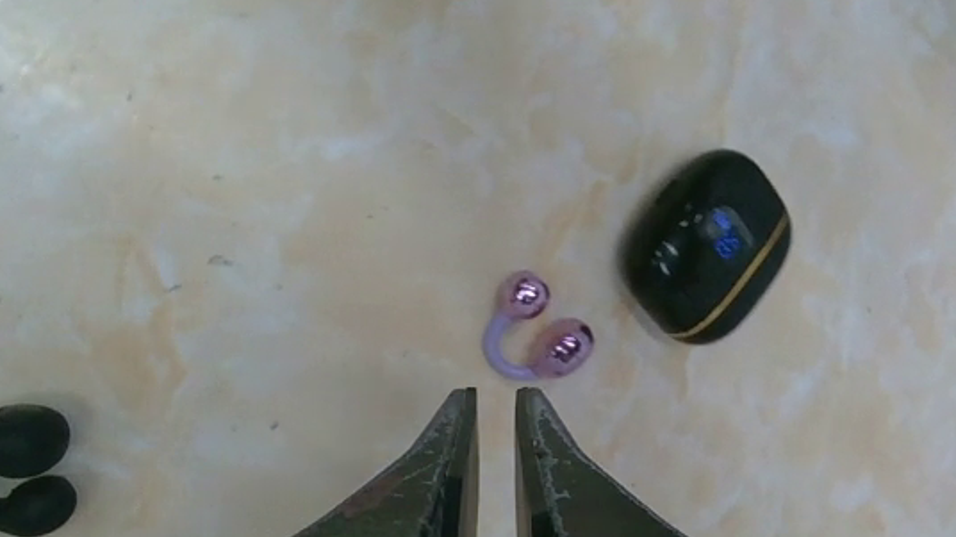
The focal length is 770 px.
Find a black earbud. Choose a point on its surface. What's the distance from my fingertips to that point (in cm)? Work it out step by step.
Where the fingertips would meet: at (497, 417), depth ≈ 14.9 cm
Black earbud: at (9, 443), depth ≈ 14.7 cm
Ahead = object depth - fingertip depth = 14.7 - 14.9 = -0.2 cm
Right of the fingertips ≈ -9.4 cm
Down from the fingertips ≈ 0.5 cm
Total distance = sqrt(ahead^2 + right^2 + down^2) = sqrt((-0.2)^2 + (-9.4)^2 + 0.5^2) = 9.4 cm
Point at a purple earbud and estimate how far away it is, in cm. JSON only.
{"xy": [562, 345], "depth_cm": 20.5}
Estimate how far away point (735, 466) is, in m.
0.26
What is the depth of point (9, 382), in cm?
15.4
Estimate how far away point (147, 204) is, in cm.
16.2
